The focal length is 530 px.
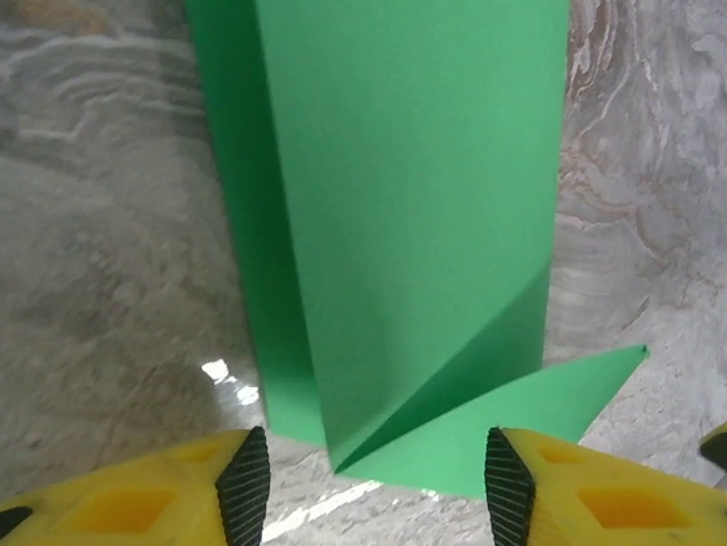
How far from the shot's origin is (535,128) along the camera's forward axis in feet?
0.418

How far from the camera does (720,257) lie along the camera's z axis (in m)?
0.272

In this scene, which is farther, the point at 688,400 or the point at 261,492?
the point at 688,400

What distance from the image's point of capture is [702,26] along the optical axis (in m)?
0.183

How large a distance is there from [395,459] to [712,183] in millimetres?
208

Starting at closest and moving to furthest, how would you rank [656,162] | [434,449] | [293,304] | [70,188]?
[70,188] → [293,304] → [434,449] → [656,162]

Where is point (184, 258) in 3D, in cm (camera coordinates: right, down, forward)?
(-2.9, -0.2, 8.5)

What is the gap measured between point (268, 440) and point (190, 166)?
5.7cm

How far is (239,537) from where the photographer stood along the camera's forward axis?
0.078m

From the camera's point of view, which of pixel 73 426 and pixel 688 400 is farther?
pixel 688 400

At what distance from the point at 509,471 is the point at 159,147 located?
71mm

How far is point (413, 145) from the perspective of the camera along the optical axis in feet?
0.329

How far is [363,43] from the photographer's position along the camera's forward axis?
87 millimetres

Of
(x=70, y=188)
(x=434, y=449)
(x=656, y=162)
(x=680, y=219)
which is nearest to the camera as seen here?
(x=70, y=188)

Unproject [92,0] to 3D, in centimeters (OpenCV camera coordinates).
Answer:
(-3.5, -3.5, 6.7)

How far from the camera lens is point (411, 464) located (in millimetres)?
119

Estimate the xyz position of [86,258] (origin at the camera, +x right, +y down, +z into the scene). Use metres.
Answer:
(-0.040, -0.002, 0.075)

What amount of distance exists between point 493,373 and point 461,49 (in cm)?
8.2

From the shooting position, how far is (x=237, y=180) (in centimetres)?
8.5

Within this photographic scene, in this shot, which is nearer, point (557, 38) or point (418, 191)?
point (418, 191)

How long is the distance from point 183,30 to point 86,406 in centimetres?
5.8

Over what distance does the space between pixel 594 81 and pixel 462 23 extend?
0.066 meters

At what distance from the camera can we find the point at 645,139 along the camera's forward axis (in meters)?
0.178
